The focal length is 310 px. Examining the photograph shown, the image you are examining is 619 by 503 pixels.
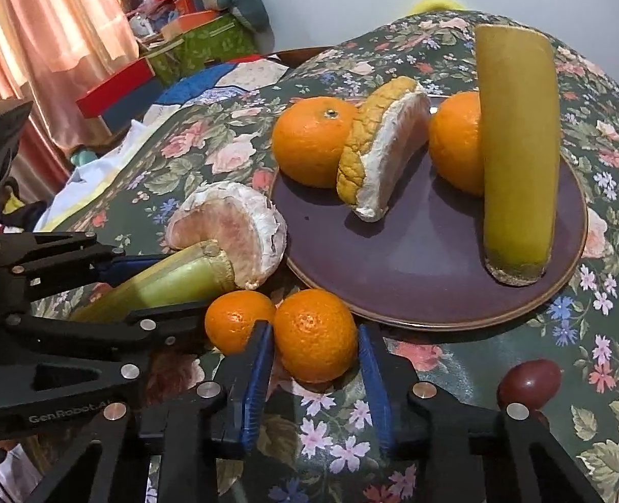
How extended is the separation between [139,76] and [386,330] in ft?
3.779

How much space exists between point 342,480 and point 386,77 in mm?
395

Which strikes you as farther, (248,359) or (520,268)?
(520,268)

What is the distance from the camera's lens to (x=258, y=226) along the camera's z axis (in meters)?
0.144

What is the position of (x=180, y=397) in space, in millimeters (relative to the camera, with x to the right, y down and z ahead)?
(-34, 38, 71)

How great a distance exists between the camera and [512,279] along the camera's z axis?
12.0 cm

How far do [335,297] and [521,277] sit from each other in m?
0.085

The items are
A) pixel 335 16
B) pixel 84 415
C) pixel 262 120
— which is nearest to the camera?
pixel 84 415

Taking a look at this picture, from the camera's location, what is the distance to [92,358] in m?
0.095

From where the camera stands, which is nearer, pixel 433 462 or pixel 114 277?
pixel 433 462

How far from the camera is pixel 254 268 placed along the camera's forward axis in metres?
0.143

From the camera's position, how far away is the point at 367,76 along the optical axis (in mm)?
343

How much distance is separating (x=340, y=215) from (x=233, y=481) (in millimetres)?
148

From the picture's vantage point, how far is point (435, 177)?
0.182 m

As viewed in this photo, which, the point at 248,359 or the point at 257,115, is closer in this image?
the point at 248,359

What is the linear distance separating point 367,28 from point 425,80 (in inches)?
46.32

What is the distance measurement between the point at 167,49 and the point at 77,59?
540mm

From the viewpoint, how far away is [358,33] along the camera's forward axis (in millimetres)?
1214

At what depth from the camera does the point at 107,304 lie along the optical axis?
13.3 centimetres

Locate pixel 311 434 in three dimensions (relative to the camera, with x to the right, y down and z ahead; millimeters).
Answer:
(0, 70, 107)

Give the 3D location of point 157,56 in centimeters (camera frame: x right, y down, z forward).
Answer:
(-77.2, -99.2, 124.0)

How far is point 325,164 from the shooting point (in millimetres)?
169

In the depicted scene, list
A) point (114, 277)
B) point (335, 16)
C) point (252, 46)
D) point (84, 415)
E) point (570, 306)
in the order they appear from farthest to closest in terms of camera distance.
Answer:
point (252, 46)
point (335, 16)
point (114, 277)
point (570, 306)
point (84, 415)
